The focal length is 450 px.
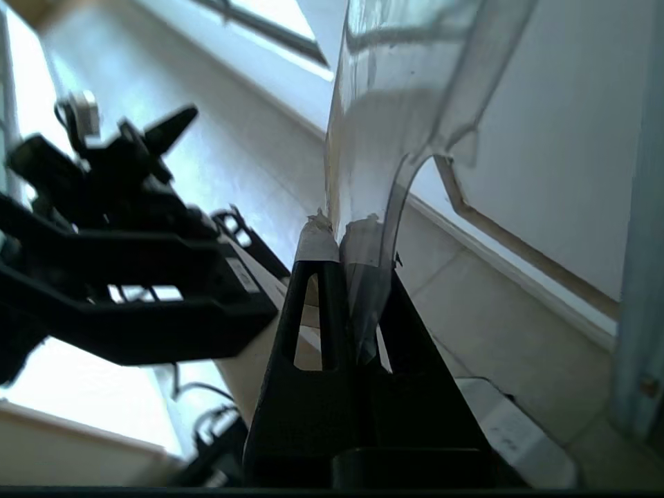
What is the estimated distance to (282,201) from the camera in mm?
2153

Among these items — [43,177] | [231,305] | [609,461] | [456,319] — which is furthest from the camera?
[456,319]

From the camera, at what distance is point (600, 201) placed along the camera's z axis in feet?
2.65

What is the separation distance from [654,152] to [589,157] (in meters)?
0.45

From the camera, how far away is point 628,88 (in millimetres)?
588

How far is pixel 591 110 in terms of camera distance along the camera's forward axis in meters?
0.67

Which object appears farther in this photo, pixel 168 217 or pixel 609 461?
pixel 609 461

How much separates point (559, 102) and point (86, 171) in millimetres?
672

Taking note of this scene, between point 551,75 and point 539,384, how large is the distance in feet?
2.87

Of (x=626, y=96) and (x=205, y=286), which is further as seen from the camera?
(x=626, y=96)

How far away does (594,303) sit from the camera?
1097 mm

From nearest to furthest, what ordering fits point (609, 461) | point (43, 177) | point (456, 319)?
1. point (43, 177)
2. point (609, 461)
3. point (456, 319)

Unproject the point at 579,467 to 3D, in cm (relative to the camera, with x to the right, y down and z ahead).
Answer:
(58.9, 52.2, 110.2)

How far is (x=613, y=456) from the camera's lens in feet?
3.55

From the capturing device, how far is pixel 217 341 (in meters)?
0.29

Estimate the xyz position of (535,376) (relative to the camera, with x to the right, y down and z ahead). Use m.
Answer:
(0.554, 0.348, 1.256)

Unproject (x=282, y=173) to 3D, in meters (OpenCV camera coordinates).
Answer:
(-0.251, -0.378, 2.246)

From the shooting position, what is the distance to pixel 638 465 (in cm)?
105.1

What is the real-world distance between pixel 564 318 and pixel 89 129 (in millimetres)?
1257

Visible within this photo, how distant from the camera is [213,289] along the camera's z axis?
1.039ft

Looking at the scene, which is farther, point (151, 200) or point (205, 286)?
point (151, 200)

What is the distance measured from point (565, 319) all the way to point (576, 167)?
2.106 feet

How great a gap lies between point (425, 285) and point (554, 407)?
52.1 cm
